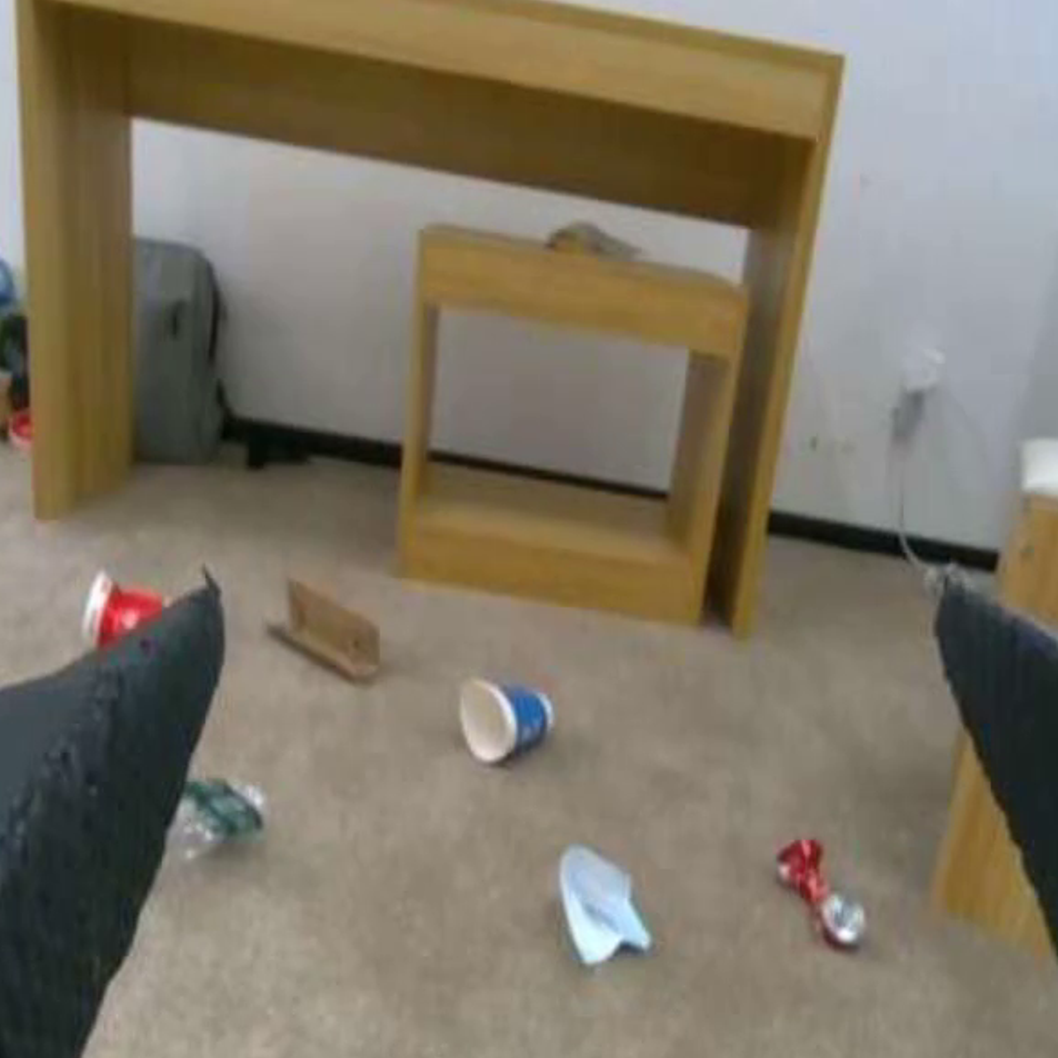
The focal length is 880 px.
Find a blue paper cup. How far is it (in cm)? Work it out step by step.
Pixel: (508, 718)
Edges: (460, 720), (551, 720)
Size in pixels = 551 - 460 = 91 px
True size: about 12.5 cm
Distance from the camera = focal length * true size / size in pixels = 880 * 12.5 / 91 = 120.9 cm
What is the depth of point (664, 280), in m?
1.522
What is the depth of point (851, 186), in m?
2.027
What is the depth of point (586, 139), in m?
1.694
